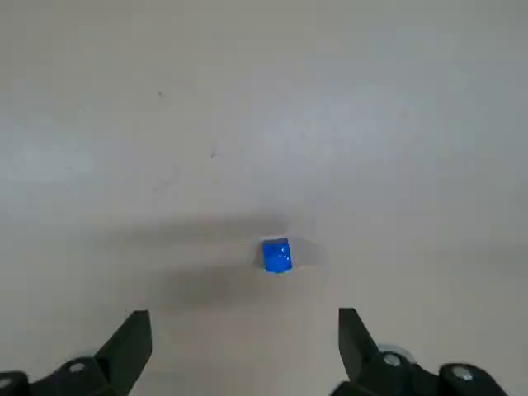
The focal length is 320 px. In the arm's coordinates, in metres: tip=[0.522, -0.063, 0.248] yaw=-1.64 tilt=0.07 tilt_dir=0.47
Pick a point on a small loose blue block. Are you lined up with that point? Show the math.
Small loose blue block: pixel (277, 256)
Where the gripper would land: (266, 232)
Offset right in the image ≈ 0.014 m
Offset up in the image ≈ -0.019 m
Image right, in the arm's axes = (cos(yaw), sin(yaw)) = (cos(-1.64), sin(-1.64)) = (-0.069, -0.998)
Image up, in the arm's axes = (-sin(yaw), cos(yaw)) = (0.998, -0.069)
Move = offset right × image right + offset up × image up = 0.014 × (-0.069, -0.998) + (-0.019) × (0.998, -0.069) = (-0.020, -0.013) m
New position = tip + move = (0.522, -0.063) + (-0.020, -0.013) = (0.502, -0.076) m
Distance to move = √((-0.020)² + (-0.013)²) = 0.024 m
Lined up (within 0.02 m)? 0.024 ≥ 0.02, so no
